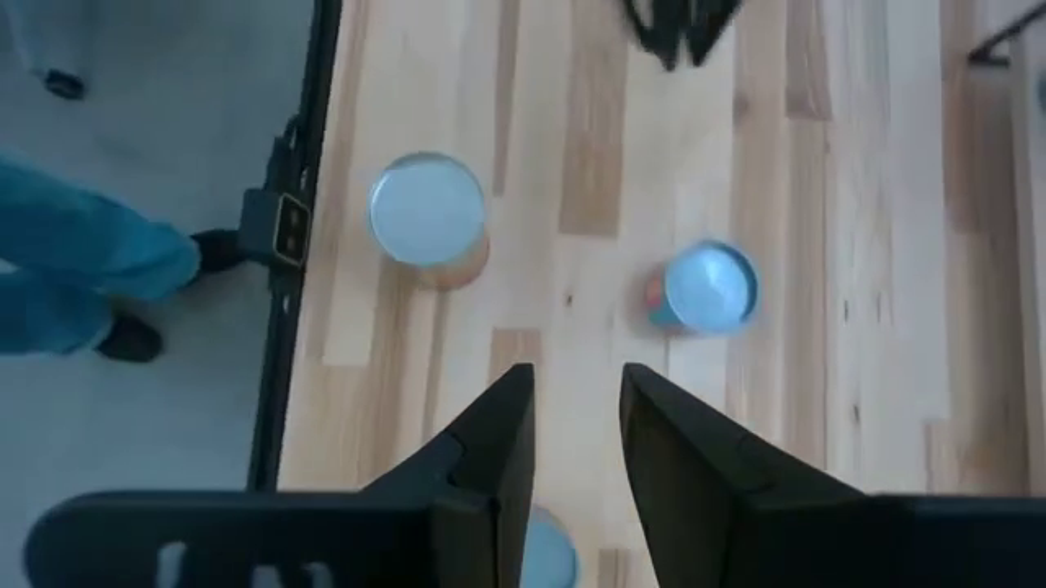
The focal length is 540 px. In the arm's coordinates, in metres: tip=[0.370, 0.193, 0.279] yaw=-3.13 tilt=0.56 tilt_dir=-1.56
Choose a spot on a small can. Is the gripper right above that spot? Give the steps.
Small can: pixel (427, 211)
Going straight down, the gripper lands at: (544, 401)
Error right in the image: about -0.068 m
Error up in the image: about 0.105 m
Image right, in the arm's axes = (cos(yaw), sin(yaw)) = (cos(-3.13), sin(-3.13)) = (-1.000, -0.012)
Image up, in the arm's axes = (-sin(yaw), cos(yaw)) = (0.012, -1.000)
Move = error right * image right + error up * image up = -0.068 * (-1.000, -0.012) + 0.105 * (0.012, -1.000) = (0.069, -0.104) m
Target = tip + move = (0.370, 0.193) + (0.069, -0.104) = (0.439, 0.089) m
Distance to move = sqrt(0.069^2 + (-0.104)^2) = 0.125 m
Lined up (within 0.02 m)? 0.125 >= 0.02, so no
